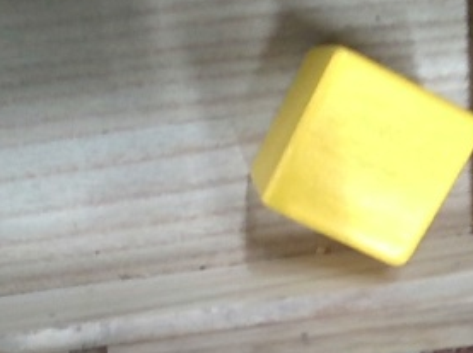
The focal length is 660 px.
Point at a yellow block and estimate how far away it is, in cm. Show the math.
Location: (364, 150)
Endpoints: (325, 233), (402, 77)
Size in pixels = sqrt((402 - 325)**2 + (233 - 77)**2) = 174 px
Actual size ~ 4.8 cm
Distance from the camera = focal length * actual size / size in pixels = 660 * 4.8 / 174 = 18.2 cm
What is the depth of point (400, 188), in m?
0.19
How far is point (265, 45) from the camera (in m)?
0.23
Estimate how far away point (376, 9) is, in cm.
22.3
